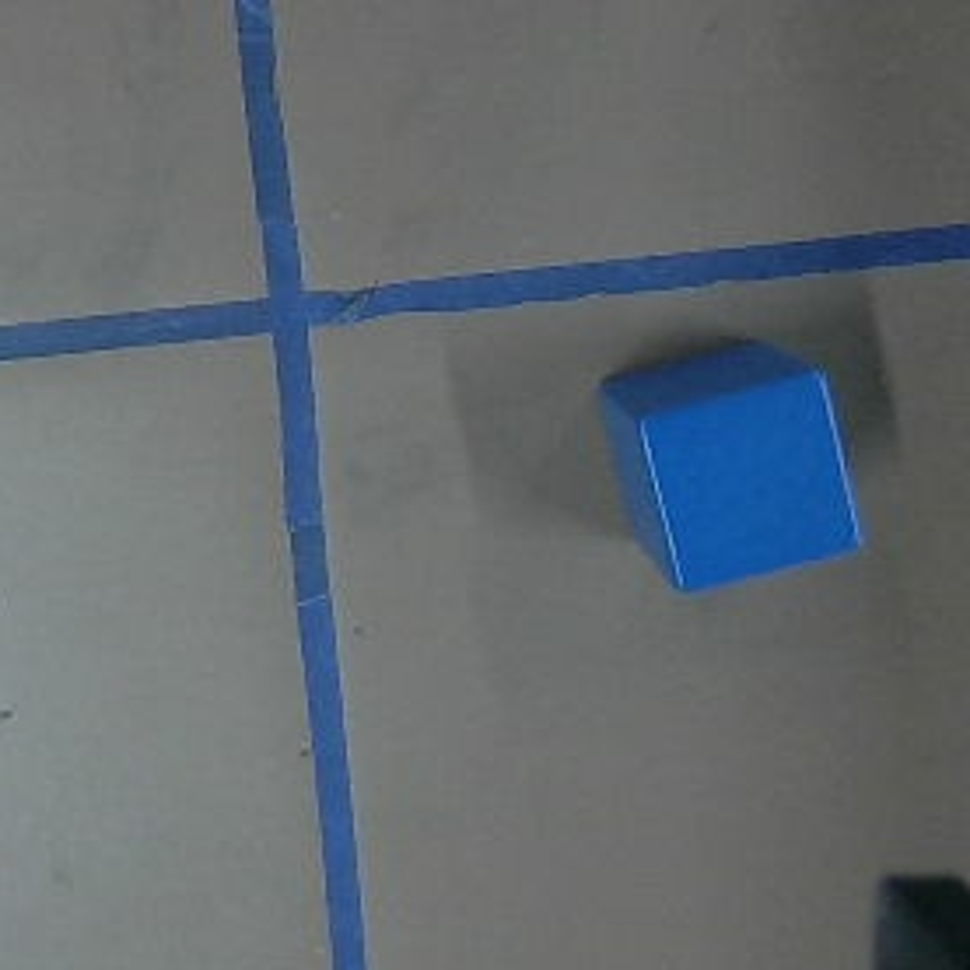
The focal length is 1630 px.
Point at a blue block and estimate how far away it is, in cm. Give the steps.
Pixel: (726, 439)
Endpoints: (705, 356), (759, 573)
Span in pixels = √((759 - 705)² + (573 - 356)²) = 224 px
Actual span ≈ 6.1 cm
Distance from the camera = focal length · actual span / span in pixels = 1630 · 6.1 / 224 = 44.4 cm
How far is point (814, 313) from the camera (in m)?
0.457
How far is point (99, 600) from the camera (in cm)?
46.9
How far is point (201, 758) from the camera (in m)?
0.476
